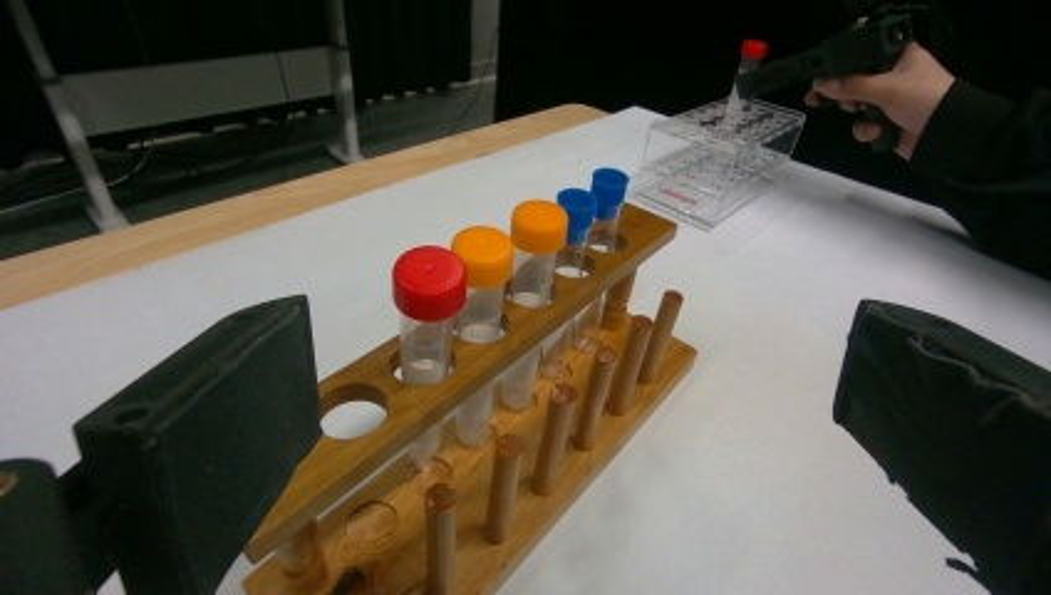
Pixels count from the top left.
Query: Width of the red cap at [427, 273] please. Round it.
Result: approx. 2cm
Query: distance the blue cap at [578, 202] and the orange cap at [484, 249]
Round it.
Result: approx. 6cm
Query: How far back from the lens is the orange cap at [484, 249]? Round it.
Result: approx. 17cm
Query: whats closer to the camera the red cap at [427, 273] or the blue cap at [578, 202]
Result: the red cap
